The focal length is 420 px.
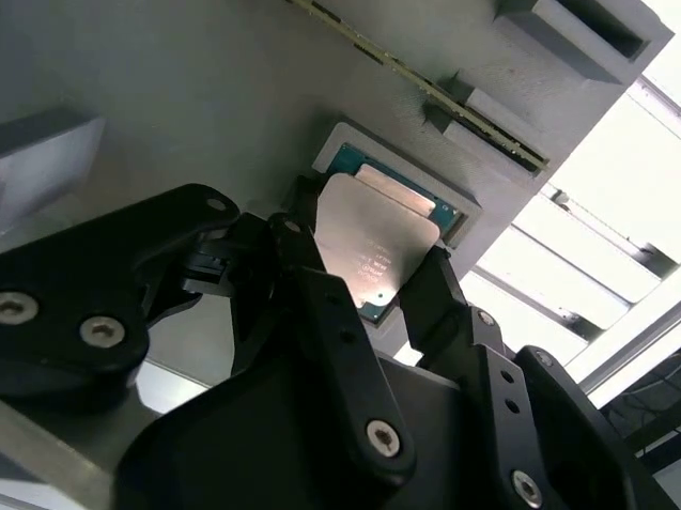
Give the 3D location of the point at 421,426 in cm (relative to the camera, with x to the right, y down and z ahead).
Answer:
(1.5, 3.1, 7.6)

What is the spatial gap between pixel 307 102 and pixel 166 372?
5.69 inches

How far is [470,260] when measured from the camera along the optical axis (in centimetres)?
16.4

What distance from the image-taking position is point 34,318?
5.9cm

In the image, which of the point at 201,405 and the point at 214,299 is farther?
the point at 214,299

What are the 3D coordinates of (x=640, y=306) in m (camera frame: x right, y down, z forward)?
(0.130, 0.022, 0.181)

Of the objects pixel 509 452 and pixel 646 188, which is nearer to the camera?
pixel 509 452

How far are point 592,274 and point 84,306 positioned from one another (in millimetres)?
182

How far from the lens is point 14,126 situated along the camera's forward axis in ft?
0.39

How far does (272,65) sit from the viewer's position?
5.20 inches

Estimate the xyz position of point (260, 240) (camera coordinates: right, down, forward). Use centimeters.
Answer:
(-2.1, -0.4, 11.2)

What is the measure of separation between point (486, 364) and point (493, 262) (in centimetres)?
8.7

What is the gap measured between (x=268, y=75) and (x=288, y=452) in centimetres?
11.3

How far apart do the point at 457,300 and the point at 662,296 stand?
116mm

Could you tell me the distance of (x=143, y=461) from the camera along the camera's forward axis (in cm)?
5.4

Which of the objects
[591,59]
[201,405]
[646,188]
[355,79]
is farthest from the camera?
[646,188]

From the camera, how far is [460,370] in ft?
0.33

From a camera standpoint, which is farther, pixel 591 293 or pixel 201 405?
pixel 591 293

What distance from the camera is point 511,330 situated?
189mm

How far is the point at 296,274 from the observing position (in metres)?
0.09

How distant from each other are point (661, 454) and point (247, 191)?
4.509 feet

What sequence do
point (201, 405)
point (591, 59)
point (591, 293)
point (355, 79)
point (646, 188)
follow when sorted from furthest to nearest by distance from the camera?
point (591, 293), point (646, 188), point (355, 79), point (591, 59), point (201, 405)

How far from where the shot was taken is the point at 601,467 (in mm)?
84
